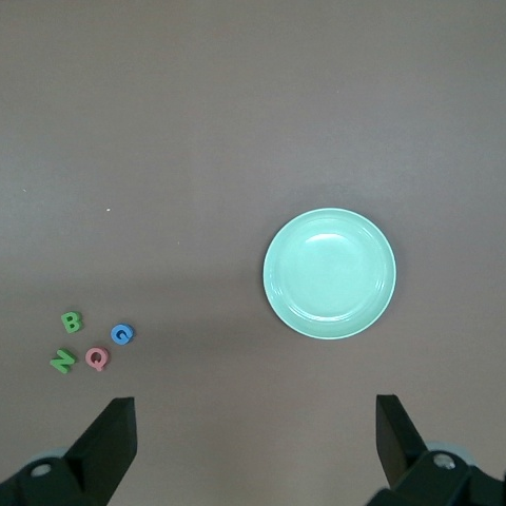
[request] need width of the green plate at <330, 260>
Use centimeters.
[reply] 19.7 cm
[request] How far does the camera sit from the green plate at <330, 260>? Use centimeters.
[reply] 62.7 cm
